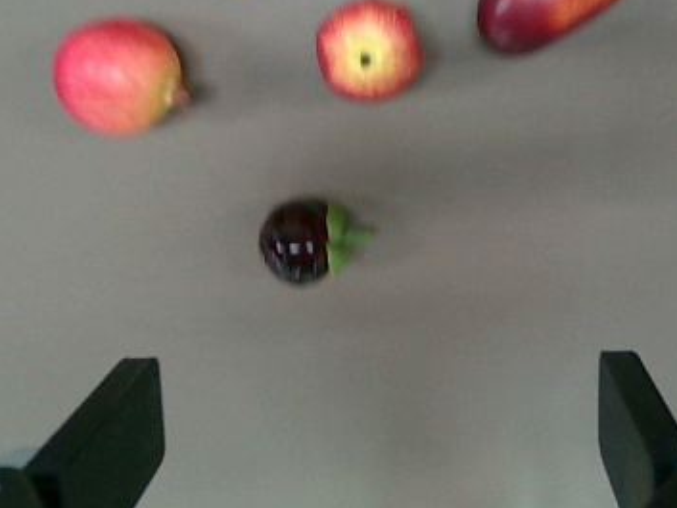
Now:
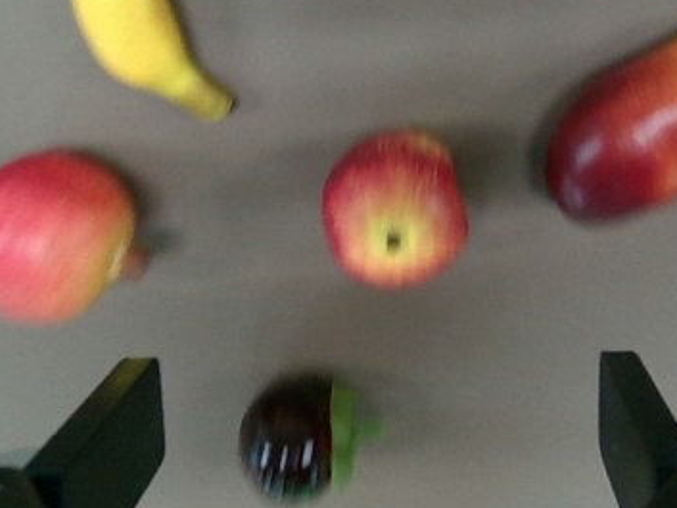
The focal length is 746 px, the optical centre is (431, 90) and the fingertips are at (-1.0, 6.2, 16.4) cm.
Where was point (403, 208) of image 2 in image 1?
[371, 36]
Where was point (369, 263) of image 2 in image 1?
[348, 76]
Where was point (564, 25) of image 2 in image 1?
out of view
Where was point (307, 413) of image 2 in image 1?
[309, 220]
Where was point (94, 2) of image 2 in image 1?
out of view
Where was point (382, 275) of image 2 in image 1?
[358, 85]
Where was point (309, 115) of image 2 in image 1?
out of view
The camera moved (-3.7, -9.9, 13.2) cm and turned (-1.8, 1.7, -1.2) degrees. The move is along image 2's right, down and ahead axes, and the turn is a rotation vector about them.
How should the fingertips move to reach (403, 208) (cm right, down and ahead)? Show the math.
Same point in image 1: (371, 36)
Lens distortion: small
Without the rotation = (371, 36) rotated by (1.8, -1.7, 1.2) degrees = (350, 11)
Shift in y = 11 - 208 = -197 px
Pixels from centre = 11 - 90 = -79 px
Depth = (focal length * move down - pixels from centre * move ahead) / shift = (746 * (-9.9) - (-79) * 13.2) / (-197) = (-7385.4 - (-1042.8)) / (-197) = -6342.6 / (-197) = 32.2 cm
Right of the camera = (x - centre x) * depth / focal length = (403 - 431) * 32.2 / 746 = -1.2 cm
Down from the camera = (y - centre y) * depth / focal length = (208 - 90) * 32.2 / 746 = 5.1 cm
From the fingertips = (right, down, depth) - fingertips = (-1.2, 5.1, 32.2) - (-1.0, 6.2, 16.4) = (-0.2, -1.1, 15.8) cm
Between the fingers? no
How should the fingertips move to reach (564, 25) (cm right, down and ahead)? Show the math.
Same point in image 1: out of view, so can't triangulate
Estimated depth ≈ 36.1 cm
Right of the camera = (x - centre x) * depth / focal length = (564 - 431) * 36.1 / 746 = 6.4 cm
Down from the camera = (y - centre y) * depth / focal length = (25 - 90) * 36.1 / 746 = -3.1 cm
From the fingertips = (right, down, depth) - fingertips = (6.4, -3.1, 36.1) - (-1.0, 6.2, 16.4) = (7.4, -9.3, 19.7) cm
Between the fingers? no
